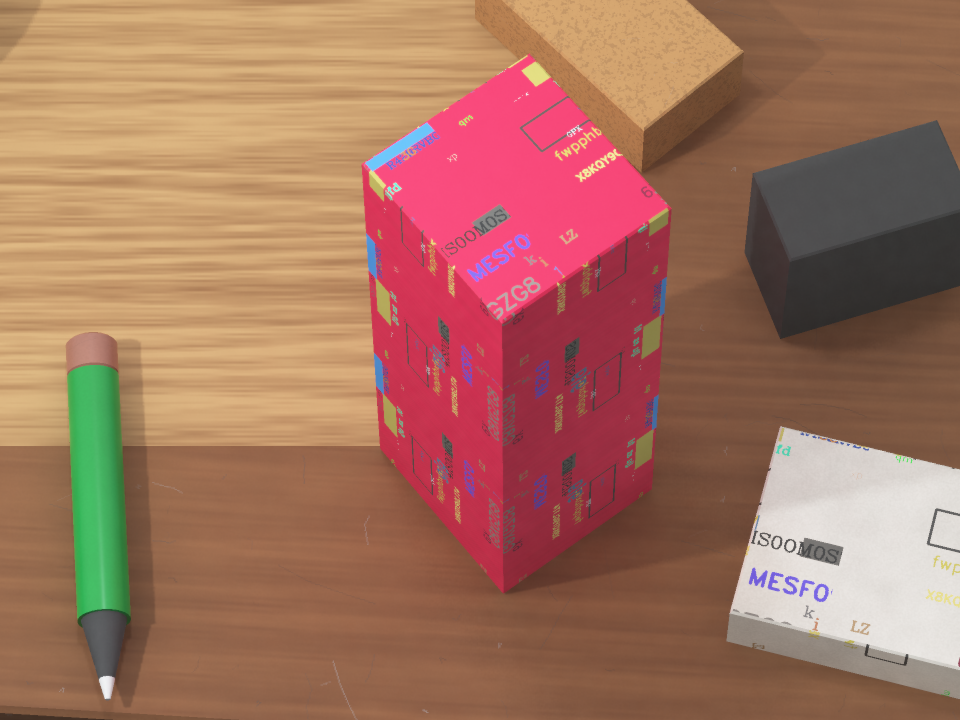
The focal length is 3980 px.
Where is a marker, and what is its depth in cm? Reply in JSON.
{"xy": [98, 499], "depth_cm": 138.8}
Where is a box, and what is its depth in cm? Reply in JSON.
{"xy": [855, 229], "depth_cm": 139.1}
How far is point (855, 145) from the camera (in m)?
1.407
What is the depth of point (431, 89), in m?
1.488
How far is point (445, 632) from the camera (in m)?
1.384
